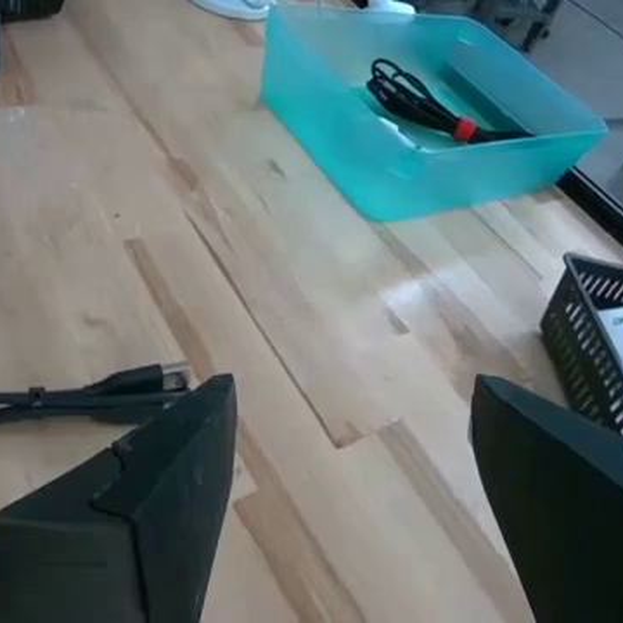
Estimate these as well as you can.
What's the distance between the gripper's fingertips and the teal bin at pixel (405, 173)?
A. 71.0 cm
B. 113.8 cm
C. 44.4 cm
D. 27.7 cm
D.
